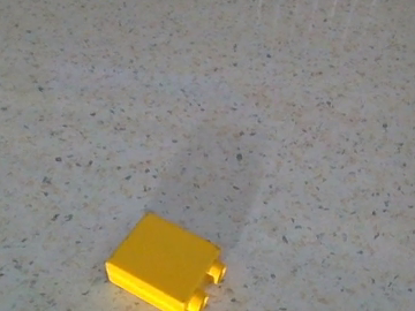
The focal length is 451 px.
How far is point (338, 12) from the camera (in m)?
0.369
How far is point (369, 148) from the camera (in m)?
0.259
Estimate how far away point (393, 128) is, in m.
0.272
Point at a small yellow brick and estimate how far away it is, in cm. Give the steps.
Location: (166, 263)
Edges: (146, 301), (187, 230)
Size in the image = √((187 − 146)² + (301 − 230)²) = 82 px
Actual size ≈ 3.4 cm
Distance from the camera = focal length × actual size ÷ size in the image = 451 × 3.4 ÷ 82 = 18.7 cm
